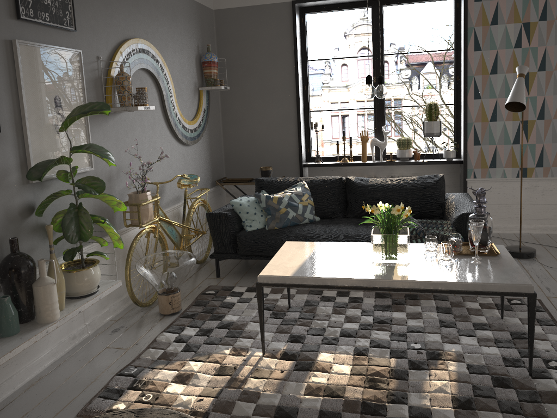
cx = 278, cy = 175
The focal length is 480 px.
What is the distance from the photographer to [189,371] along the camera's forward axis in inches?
106

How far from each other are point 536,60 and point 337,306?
3359mm

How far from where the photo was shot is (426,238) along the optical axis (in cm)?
302

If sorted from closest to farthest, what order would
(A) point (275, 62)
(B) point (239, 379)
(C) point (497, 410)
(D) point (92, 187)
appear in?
(C) point (497, 410) < (B) point (239, 379) < (D) point (92, 187) < (A) point (275, 62)

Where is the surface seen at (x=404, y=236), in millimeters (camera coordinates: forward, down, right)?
(2776, 348, 726)

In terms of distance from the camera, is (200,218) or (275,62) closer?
(200,218)

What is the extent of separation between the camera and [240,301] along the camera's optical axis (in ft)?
11.9

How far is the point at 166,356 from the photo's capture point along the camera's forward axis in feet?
9.39

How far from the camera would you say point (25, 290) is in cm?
250

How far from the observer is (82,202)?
323 cm

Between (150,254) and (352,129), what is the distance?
1313 inches

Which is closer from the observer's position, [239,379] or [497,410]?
[497,410]

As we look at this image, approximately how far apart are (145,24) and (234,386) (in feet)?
9.81

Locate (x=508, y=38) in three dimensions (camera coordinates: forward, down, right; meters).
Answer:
(4.90, -1.40, 2.35)

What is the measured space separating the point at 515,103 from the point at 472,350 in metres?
2.32

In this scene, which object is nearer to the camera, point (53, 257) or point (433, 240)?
point (53, 257)

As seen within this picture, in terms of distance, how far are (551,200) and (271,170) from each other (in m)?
2.96

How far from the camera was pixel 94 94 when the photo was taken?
3.38 m

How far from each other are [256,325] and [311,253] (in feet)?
2.05

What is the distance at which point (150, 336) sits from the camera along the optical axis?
125 inches

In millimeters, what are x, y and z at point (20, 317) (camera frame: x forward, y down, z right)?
(2514, 736, -1346)

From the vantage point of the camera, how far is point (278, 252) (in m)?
3.15

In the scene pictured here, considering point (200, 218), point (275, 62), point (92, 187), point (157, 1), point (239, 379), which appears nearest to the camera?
point (239, 379)
